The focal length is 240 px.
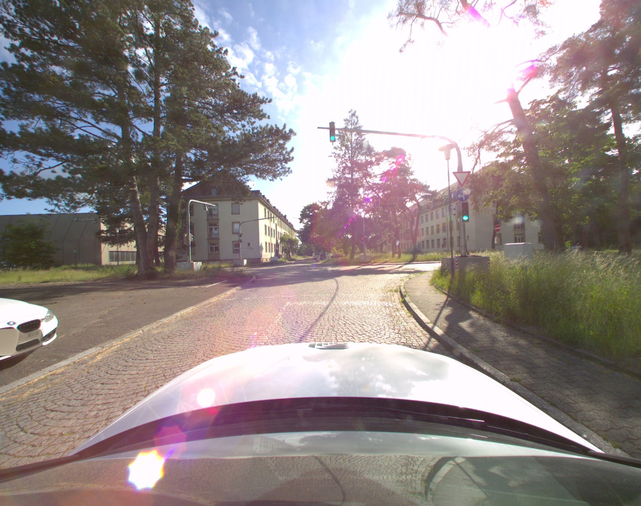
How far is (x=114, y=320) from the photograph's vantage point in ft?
19.7

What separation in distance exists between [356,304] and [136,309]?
6.62 m

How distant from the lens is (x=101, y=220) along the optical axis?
122 ft

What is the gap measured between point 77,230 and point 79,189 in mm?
47450

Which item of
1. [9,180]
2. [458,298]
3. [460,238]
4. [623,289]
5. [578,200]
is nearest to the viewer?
[623,289]

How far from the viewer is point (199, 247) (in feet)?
143

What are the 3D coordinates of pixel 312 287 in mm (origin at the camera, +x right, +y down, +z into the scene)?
(-535, 1584, 10759)

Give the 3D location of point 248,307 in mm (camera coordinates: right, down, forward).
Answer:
(-2267, 1645, 7126)

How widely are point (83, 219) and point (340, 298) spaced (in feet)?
185

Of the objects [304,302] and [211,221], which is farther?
[211,221]

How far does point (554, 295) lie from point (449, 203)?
5432 millimetres

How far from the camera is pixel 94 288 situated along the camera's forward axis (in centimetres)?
1169

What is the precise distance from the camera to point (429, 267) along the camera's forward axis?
22127 millimetres

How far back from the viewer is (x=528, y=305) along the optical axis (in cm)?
440

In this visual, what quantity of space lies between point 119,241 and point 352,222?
1314 inches

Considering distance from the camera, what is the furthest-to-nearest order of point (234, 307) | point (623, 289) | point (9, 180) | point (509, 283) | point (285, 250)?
1. point (285, 250)
2. point (9, 180)
3. point (234, 307)
4. point (509, 283)
5. point (623, 289)

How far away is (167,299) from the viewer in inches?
346

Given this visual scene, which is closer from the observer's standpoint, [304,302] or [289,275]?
[304,302]

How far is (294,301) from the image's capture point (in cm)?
762

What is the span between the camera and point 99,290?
11.2 meters

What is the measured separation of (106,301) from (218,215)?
3773 centimetres

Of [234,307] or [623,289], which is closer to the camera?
[623,289]

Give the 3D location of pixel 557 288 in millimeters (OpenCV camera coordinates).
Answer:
(4416, 691, 4556)
